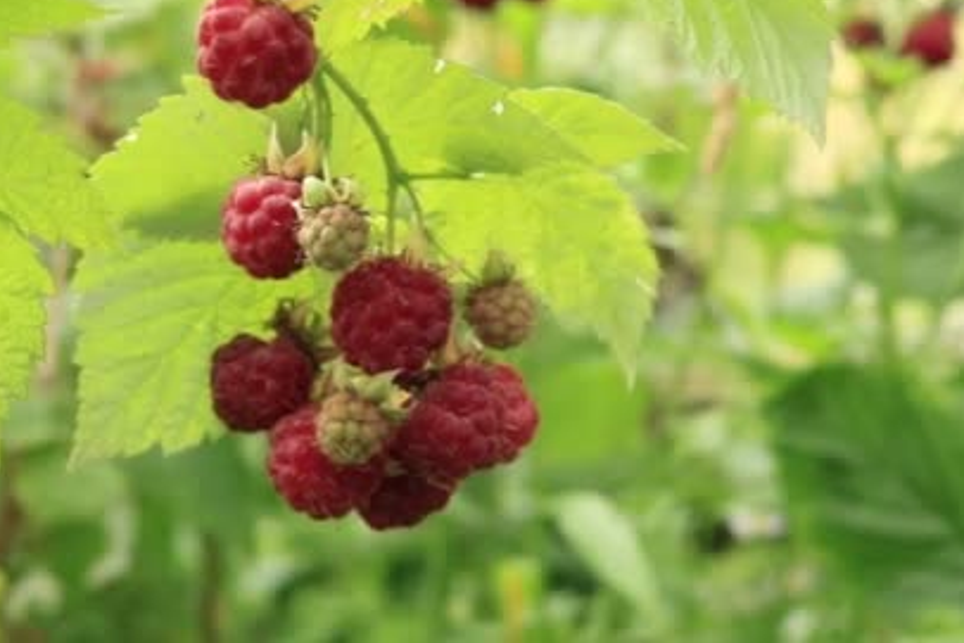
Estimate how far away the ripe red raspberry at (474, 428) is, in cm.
48.2
